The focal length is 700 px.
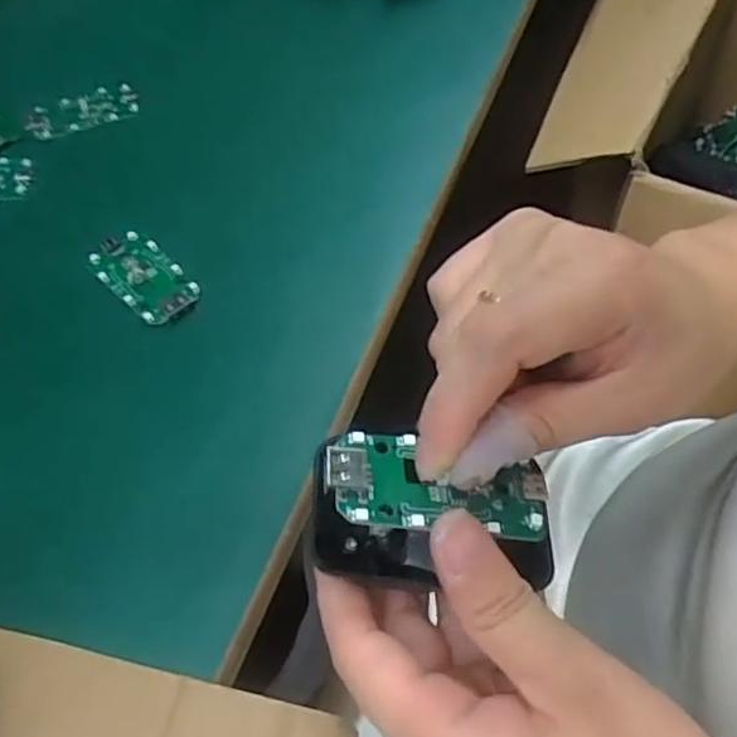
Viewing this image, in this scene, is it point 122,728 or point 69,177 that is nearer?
point 122,728

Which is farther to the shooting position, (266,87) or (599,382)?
(266,87)

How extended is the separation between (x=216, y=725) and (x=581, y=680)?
121mm

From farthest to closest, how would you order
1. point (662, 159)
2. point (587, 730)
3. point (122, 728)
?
1. point (662, 159)
2. point (122, 728)
3. point (587, 730)

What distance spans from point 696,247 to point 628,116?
339 mm

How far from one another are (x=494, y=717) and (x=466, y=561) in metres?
0.036

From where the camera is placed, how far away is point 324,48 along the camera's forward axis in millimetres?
464

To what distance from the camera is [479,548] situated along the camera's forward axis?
0.588 ft

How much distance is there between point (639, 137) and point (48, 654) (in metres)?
0.476

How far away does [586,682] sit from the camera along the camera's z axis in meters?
0.164

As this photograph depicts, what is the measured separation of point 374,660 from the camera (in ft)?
0.597

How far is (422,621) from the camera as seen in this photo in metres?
0.208

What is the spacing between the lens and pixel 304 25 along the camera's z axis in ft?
1.511

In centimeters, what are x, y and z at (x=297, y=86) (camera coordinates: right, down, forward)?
(-4.7, -18.9, 47.1)

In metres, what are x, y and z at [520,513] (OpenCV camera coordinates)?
(0.044, 0.041, 0.201)

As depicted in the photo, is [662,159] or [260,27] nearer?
[260,27]

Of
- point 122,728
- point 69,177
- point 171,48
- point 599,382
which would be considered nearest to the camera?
point 599,382

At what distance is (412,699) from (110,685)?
11.3 cm

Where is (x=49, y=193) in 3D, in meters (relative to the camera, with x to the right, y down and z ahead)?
(-0.170, -0.094, 0.375)

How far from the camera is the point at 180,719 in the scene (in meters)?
0.223

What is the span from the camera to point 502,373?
0.177 metres

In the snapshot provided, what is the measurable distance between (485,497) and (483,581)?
3.0 centimetres

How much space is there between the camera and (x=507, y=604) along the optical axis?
17.7 centimetres
